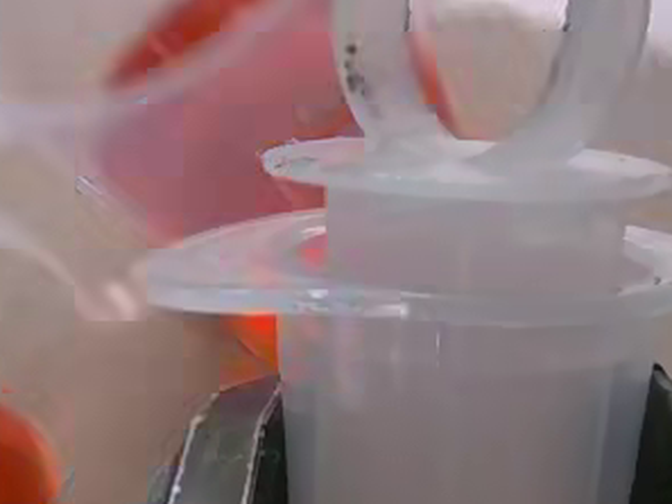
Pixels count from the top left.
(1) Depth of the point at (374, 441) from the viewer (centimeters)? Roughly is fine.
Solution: The distance between the lens and the point at (374, 441) is 7 centimeters.
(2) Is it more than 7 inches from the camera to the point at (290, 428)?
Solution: no
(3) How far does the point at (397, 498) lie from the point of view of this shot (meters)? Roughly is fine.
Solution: The point at (397, 498) has a depth from the camera of 0.07 meters.
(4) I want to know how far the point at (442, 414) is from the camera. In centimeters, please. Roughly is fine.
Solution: The range from the camera to the point at (442, 414) is 7 centimeters.
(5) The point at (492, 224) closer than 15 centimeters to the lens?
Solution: yes
